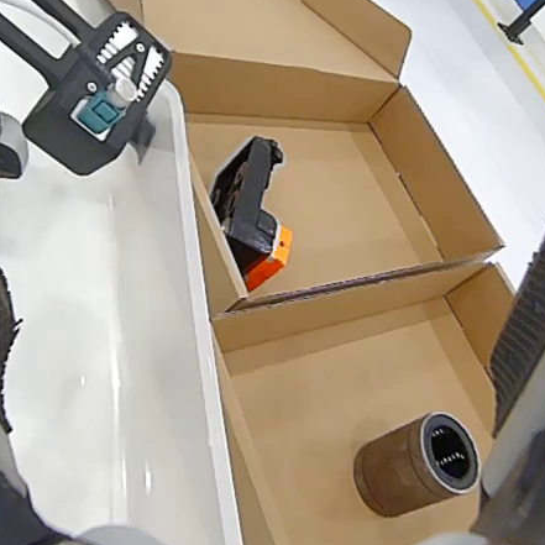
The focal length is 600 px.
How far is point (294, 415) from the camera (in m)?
0.410
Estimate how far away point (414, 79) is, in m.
2.195
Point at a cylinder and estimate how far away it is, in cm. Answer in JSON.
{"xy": [425, 462], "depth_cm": 36.0}
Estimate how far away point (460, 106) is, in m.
2.263
